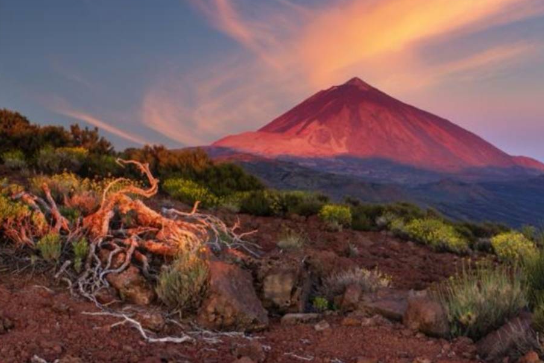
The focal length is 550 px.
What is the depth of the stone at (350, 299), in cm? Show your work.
Endpoints: (357, 284), (344, 311)
Physical size ~ 35.6 cm
Size in pixels = sqrt((357 - 344)**2 + (311 - 284)**2) = 30 px
Depth = focal length * physical size / size in pixels = 550 * 35.6 / 30 = 652.7 cm
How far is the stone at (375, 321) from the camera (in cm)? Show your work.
Endpoints: (361, 322), (391, 322)
Physical size ~ 32.4 cm
Size in pixels = 391 - 361 = 30 px
Depth = focal length * physical size / size in pixels = 550 * 32.4 / 30 = 594.0 cm
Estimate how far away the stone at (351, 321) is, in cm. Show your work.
Endpoints: (341, 321), (361, 321)
Physical size ~ 21.8 cm
Size in pixels = 361 - 341 = 20 px
Depth = focal length * physical size / size in pixels = 550 * 21.8 / 20 = 599.5 cm
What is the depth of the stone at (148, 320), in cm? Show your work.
Endpoints: (136, 314), (164, 326)
Physical size ~ 30.8 cm
Size in pixels = sqrt((164 - 136)**2 + (326 - 314)**2) = 30 px
Depth = focal length * physical size / size in pixels = 550 * 30.8 / 30 = 564.7 cm
